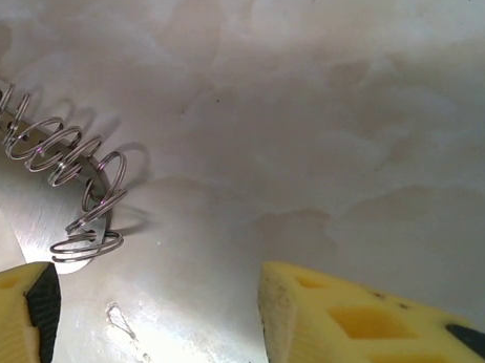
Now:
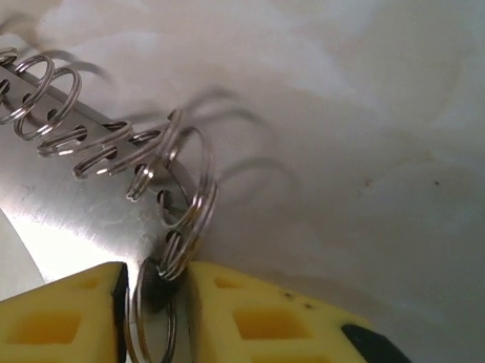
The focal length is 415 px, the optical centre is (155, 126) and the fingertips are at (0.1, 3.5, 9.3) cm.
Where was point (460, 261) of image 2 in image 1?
[236, 144]
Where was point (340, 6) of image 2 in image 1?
[157, 9]
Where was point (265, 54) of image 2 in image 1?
[123, 47]
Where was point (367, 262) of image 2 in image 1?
[189, 160]
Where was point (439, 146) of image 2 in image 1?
[216, 78]
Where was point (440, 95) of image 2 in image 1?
[213, 48]
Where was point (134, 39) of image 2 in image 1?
[52, 58]
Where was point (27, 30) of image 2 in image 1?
out of view
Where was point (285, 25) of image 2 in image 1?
[131, 28]
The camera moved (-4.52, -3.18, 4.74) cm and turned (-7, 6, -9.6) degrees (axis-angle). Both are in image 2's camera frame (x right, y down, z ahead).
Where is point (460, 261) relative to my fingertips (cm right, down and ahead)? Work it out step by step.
Match in image 1: (236, 144)
Lens distortion: small
Corrected for the turn = (236, 144) rotated by (7, -6, 9.6) degrees = (192, 103)
Shift in x = 192 - 460 = -268 px
Pixels from centre = 192 - 155 = 37 px
Depth = (focal length * move right - pixels from centre * move ahead) / shift = (415 * (-4.52) - 37 * 4.74) / (-268) = (-1875.8 - 175.38) / (-268) = -2051.18 / (-268) = 7.7 cm
Right of the camera = (x - centre x) * depth / focal length = (460 - 155) * 7.7 / 415 = 5.7 cm
Down from the camera = (y - centre y) * depth / focal length = (261 - 126) * 7.7 / 415 = 2.5 cm
Offset = (right, down, depth) - fingertips = (5.7, 2.5, 7.7) - (0.1, 3.5, 9.3) = (5.6, -1.0, -1.6) cm
Between the fingers? no
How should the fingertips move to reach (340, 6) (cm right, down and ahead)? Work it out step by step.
Match in image 1: (157, 9)
Lens distortion: small
Corrected for the turn = (157, 9) rotated by (7, -6, 9.6) degrees = (138, -50)
Shift in x = 138 - 340 = -202 px
Pixels from centre = 138 - 155 = -17 px
Depth = (focal length * move right - pixels from centre * move ahead) / shift = (415 * (-4.52) - (-17) * 4.74) / (-202) = (-1875.8 - (-80.58)) / (-202) = -1795.22 / (-202) = 8.9 cm
Right of the camera = (x - centre x) * depth / focal length = (340 - 155) * 8.9 / 415 = 4.0 cm
Down from the camera = (y - centre y) * depth / focal length = (6 - 126) * 8.9 / 415 = -2.6 cm
Offset = (right, down, depth) - fingertips = (4.0, -2.6, 8.9) - (0.1, 3.5, 9.3) = (3.9, -6.1, -0.4) cm
Between the fingers? no
